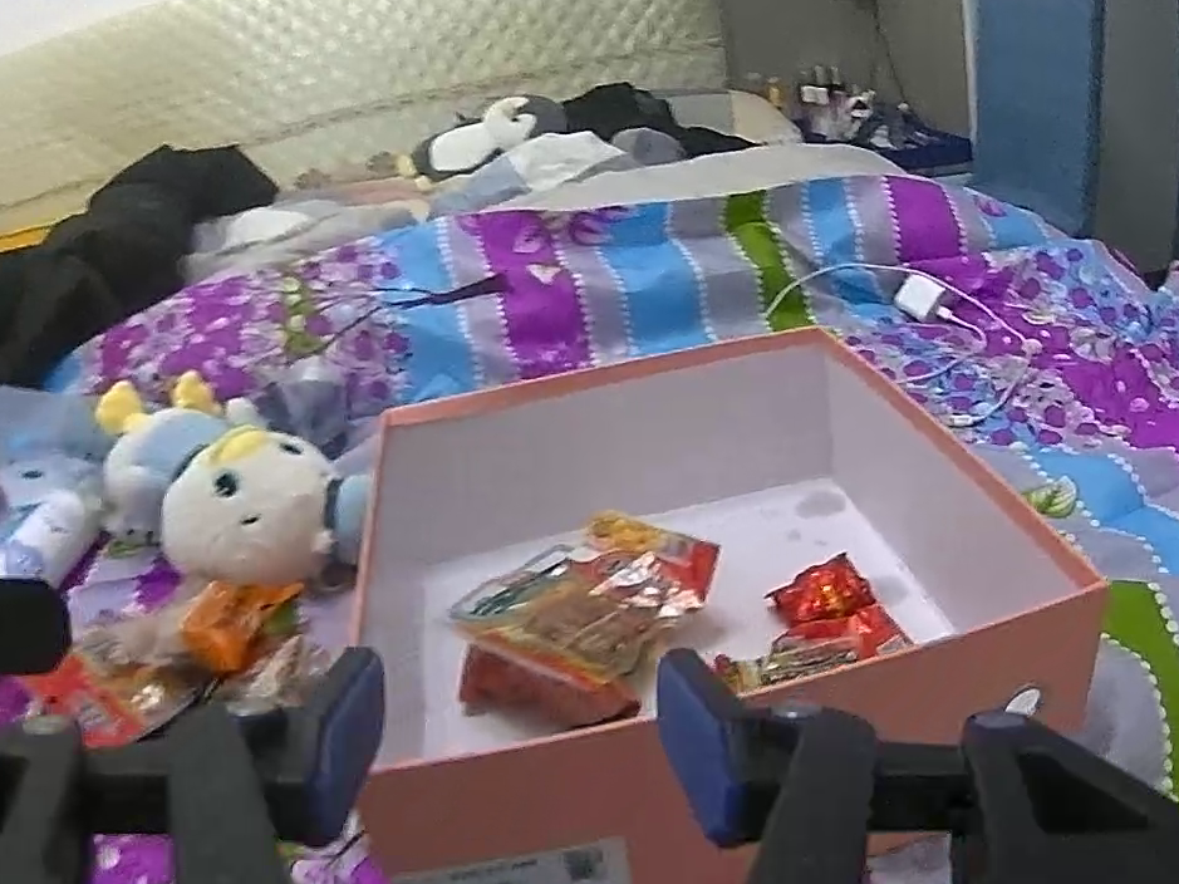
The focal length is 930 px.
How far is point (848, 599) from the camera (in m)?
0.504
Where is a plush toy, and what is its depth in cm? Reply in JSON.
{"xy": [242, 500], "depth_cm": 60.5}
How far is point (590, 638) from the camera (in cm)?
48.2
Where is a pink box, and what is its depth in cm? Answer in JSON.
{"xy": [772, 448], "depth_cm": 64.7}
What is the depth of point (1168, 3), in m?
1.733
